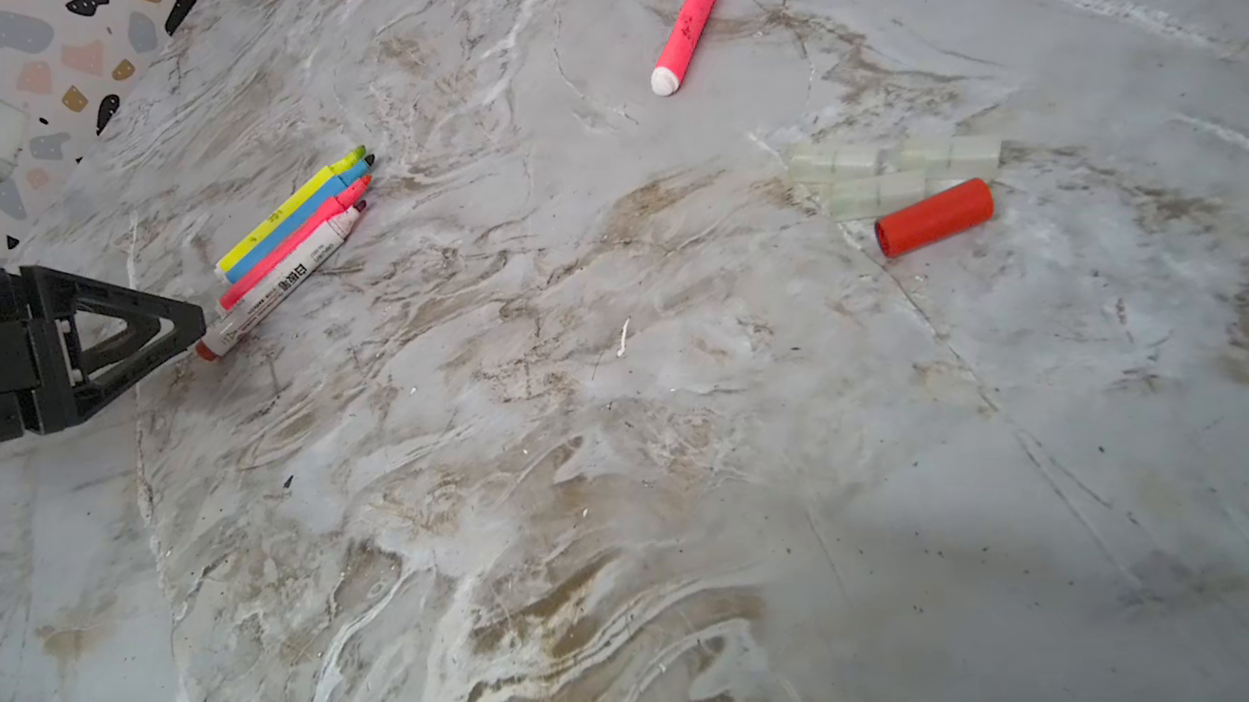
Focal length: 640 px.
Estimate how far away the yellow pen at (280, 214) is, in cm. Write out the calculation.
True size: about 12.0 cm
Edge pixels: (216, 268), (362, 146)
Size in the image = sqrt((362 - 216)^2 + (268 - 146)^2) = 190 px
Depth = focal length * true size / size in the image = 640 * 12.0 / 190 = 40.4 cm
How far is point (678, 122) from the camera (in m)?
0.336
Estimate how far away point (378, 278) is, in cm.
37.3
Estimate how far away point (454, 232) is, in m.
0.366
